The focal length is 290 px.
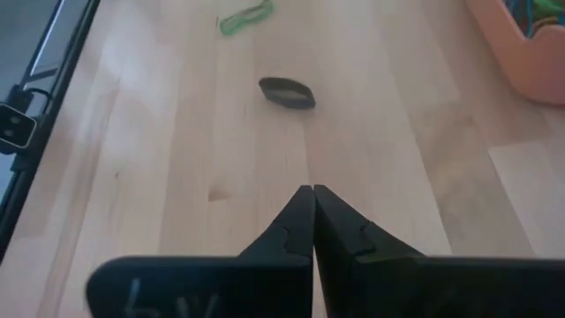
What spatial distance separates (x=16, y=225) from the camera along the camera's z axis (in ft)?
1.019

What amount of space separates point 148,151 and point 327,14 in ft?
0.844

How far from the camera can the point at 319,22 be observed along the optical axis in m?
0.334

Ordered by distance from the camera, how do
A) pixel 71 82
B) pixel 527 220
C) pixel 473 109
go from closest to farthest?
pixel 527 220 → pixel 473 109 → pixel 71 82

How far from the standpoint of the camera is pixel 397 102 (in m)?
0.259

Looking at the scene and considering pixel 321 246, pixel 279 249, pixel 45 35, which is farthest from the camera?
pixel 45 35

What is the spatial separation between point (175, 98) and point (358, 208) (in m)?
0.242

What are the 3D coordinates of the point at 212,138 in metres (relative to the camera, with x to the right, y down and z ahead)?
(-0.070, -0.020, 0.295)

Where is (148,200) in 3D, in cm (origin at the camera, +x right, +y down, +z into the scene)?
(-12.9, 4.1, 28.0)

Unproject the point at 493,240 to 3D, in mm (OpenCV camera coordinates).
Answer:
(144, 56, 192)

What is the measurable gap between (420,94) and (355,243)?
23.4cm

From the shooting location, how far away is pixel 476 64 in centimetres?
25.7

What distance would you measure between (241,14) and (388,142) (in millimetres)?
264

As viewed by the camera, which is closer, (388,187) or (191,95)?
(388,187)

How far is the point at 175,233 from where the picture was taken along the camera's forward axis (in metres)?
0.256

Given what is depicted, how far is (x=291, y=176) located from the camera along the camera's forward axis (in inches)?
9.97

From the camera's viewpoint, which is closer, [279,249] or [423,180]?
[279,249]

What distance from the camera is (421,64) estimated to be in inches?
10.69

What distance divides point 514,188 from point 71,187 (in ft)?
1.360

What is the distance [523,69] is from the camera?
209 millimetres

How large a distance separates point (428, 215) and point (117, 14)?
0.529 m

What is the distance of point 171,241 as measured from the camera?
9.97 inches

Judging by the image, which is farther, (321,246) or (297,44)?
(297,44)
